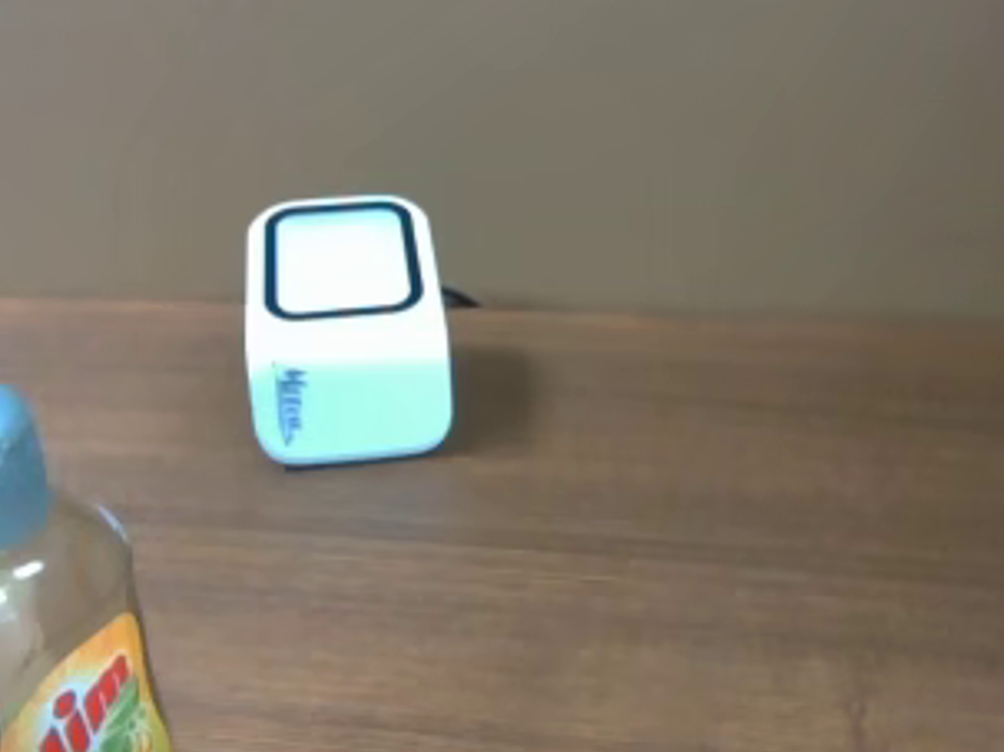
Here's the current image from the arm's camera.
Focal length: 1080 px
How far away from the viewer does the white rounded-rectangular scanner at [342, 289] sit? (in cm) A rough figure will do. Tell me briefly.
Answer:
Looks like 50 centimetres.
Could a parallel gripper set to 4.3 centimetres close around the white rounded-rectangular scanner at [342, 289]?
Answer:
no
